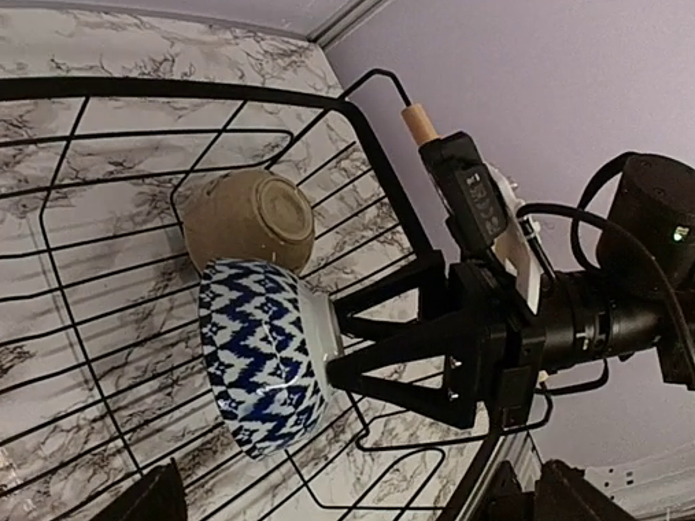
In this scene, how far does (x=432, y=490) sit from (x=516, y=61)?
0.583 m

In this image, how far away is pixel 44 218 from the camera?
11.59 inches

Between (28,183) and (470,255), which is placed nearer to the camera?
(470,255)

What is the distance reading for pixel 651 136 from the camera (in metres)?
0.517

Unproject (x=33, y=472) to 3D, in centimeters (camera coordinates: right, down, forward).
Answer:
(-19.8, 13.4, 22.5)

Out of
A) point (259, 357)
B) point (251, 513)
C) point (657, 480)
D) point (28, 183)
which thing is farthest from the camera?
point (657, 480)

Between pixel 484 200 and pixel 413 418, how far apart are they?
0.382m

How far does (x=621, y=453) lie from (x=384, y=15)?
2.721ft

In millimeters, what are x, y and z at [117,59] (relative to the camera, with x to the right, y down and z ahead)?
(-231, -199, 394)

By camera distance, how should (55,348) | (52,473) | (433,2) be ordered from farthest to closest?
1. (433,2)
2. (55,348)
3. (52,473)

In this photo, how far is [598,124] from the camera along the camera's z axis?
554 millimetres

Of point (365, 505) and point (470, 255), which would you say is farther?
point (365, 505)

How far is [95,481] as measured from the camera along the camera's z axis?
252mm

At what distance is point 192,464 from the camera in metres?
0.310

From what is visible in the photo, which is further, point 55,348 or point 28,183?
point 28,183

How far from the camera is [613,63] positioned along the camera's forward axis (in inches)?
20.43

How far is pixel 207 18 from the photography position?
0.531 metres

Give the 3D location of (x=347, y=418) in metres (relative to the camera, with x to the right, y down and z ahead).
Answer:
(0.000, 0.158, 0.445)

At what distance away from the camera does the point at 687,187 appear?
190mm

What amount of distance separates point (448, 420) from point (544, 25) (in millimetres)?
575

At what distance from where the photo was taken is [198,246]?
349 mm

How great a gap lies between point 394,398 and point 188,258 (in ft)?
0.766

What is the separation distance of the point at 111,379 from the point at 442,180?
25.8cm
